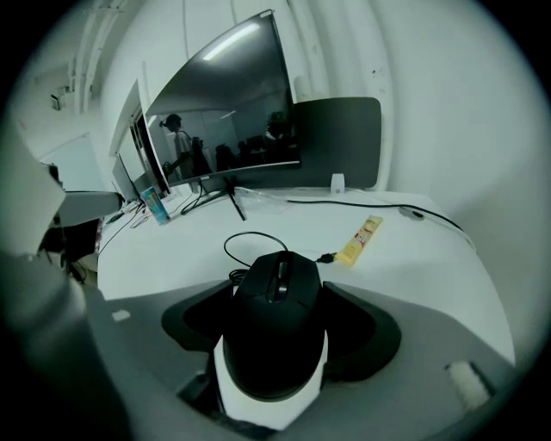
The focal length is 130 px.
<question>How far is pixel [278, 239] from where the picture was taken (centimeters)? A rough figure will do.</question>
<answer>Roughly 25 cm</answer>
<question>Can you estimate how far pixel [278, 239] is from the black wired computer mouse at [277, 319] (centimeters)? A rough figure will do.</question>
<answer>Roughly 17 cm</answer>
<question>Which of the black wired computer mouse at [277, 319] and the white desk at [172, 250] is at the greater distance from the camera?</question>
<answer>The white desk</answer>
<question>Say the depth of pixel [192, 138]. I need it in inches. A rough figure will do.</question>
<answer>Roughly 12 in</answer>
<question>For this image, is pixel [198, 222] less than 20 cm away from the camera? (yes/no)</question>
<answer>No</answer>
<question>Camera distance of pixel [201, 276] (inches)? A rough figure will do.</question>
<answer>Roughly 8 in</answer>
